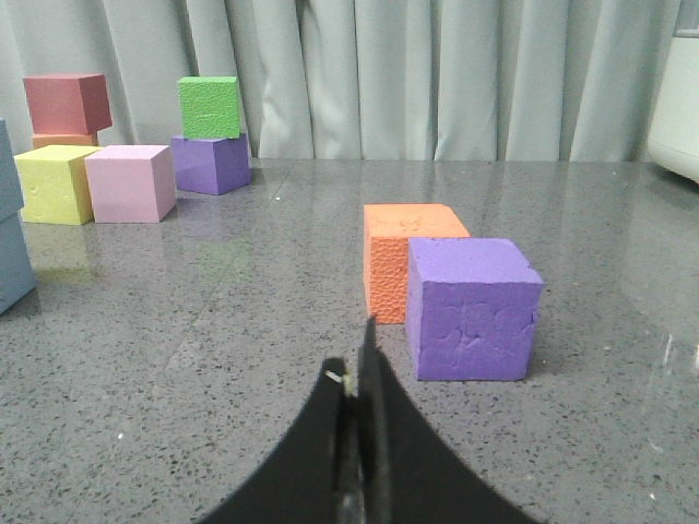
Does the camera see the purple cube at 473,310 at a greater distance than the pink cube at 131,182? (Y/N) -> N
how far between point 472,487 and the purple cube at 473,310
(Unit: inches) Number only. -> 8.1
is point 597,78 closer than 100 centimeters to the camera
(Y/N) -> Y
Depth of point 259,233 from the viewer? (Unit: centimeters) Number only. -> 49.2
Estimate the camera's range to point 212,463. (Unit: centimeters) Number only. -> 23.1
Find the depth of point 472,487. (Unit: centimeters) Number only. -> 6.8
